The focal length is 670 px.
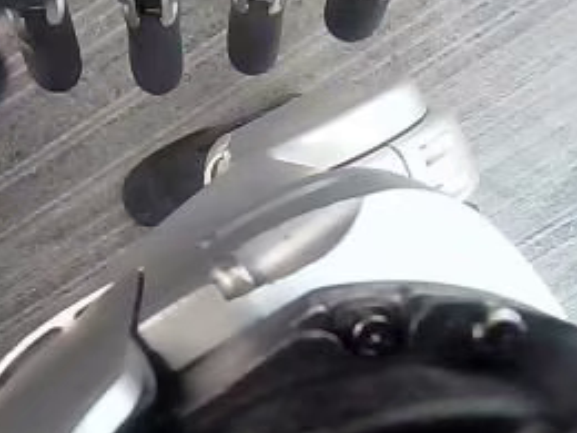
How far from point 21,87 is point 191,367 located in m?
0.499

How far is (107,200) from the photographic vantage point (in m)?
0.566

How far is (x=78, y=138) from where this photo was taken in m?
0.555

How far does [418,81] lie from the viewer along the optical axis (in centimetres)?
59.5

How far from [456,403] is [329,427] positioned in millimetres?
16

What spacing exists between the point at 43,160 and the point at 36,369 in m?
0.483

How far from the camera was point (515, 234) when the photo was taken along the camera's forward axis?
637mm

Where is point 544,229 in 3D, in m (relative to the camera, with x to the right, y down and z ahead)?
(0.222, 0.013, 0.639)

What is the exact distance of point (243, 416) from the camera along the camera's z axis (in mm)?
94

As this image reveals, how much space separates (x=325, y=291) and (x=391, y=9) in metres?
0.497

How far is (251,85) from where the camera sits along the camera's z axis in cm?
57.2

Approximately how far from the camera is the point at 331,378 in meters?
0.101

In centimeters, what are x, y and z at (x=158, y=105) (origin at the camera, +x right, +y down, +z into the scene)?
(-11.0, -9.4, 56.1)

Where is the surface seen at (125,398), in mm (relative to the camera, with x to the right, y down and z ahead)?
(-23, 26, 92)

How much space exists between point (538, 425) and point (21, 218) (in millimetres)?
542

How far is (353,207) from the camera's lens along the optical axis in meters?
0.140

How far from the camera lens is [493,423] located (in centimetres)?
8.6

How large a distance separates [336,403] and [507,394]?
22mm
